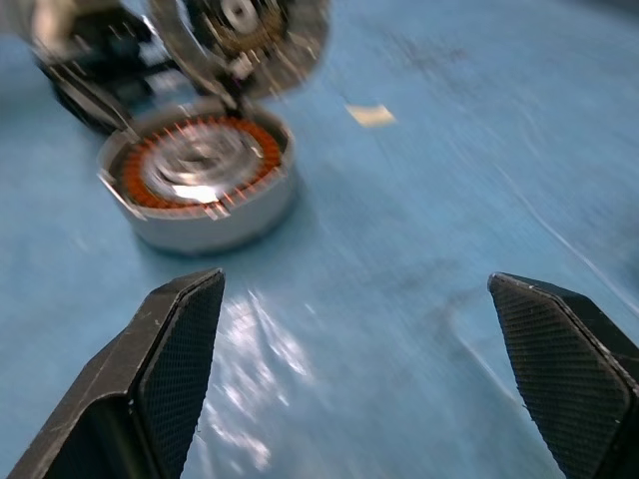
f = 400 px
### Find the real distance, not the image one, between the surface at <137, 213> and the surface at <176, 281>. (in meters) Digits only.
0.102

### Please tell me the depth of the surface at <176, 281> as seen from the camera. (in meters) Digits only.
0.088

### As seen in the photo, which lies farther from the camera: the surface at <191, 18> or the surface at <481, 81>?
surface at <481, 81>

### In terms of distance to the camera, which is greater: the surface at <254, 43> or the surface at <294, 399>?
surface at <254, 43>

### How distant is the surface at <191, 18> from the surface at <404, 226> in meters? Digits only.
0.142

